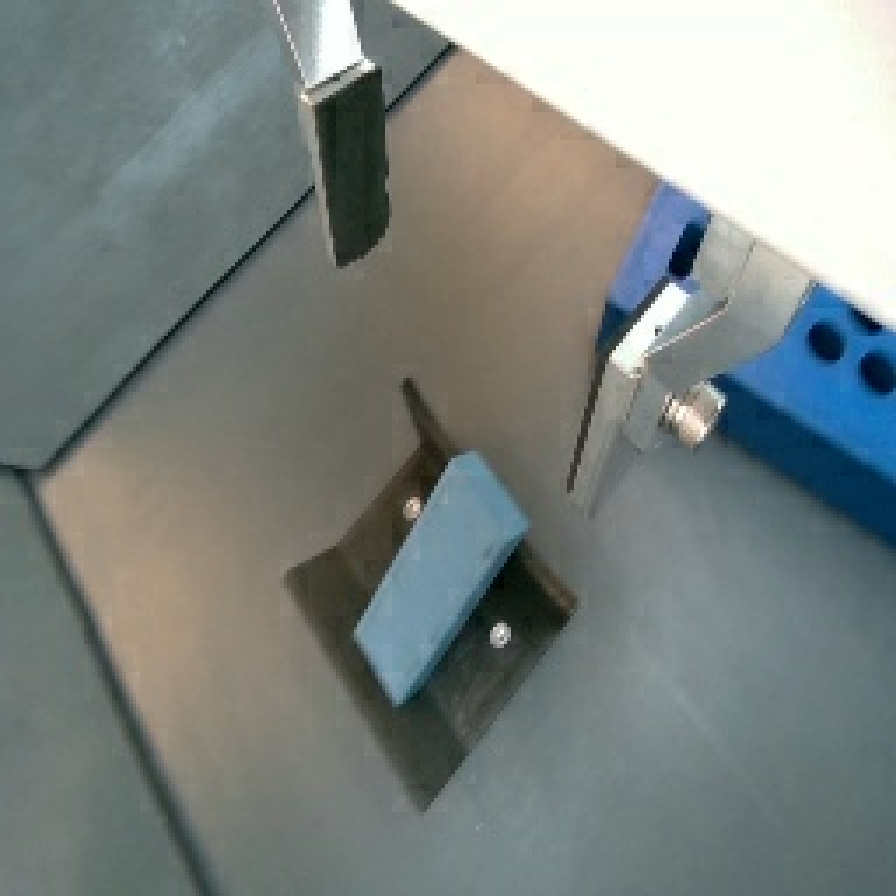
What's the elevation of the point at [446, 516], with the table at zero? 0.077 m
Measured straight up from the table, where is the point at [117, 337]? 0.019 m
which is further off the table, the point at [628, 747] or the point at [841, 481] the point at [841, 481]
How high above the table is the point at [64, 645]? 0.016 m
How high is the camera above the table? 0.330 m
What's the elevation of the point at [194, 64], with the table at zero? 0.071 m
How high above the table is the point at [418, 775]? 0.035 m
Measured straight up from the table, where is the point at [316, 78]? 0.228 m
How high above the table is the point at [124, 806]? 0.019 m
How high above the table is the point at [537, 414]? 0.000 m
